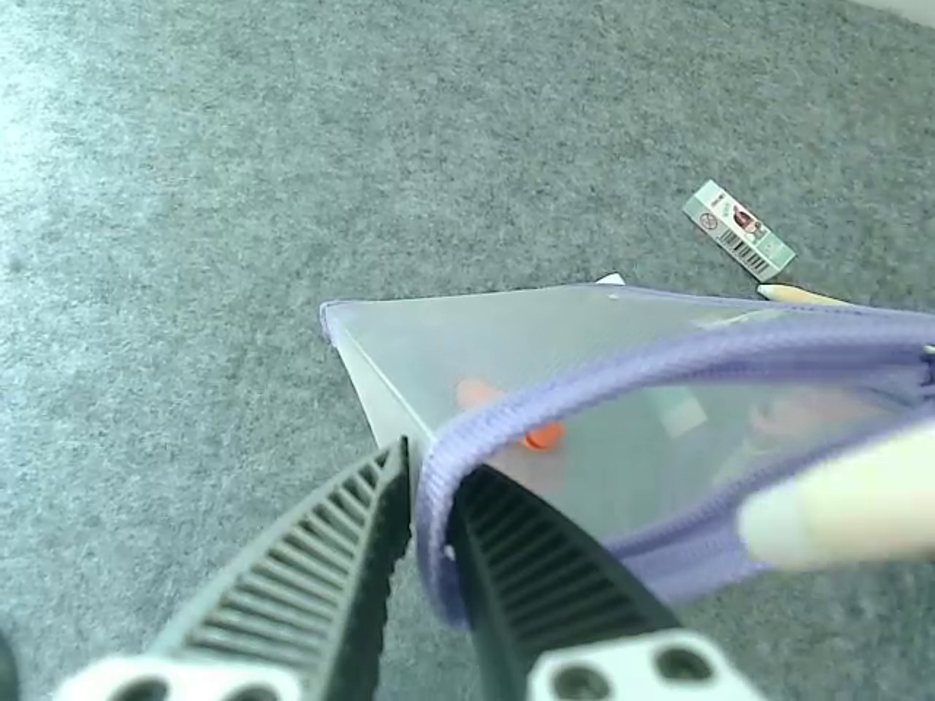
What would the labelled block measure tip to tip? (Unit: cm) Round it.
Answer:
6
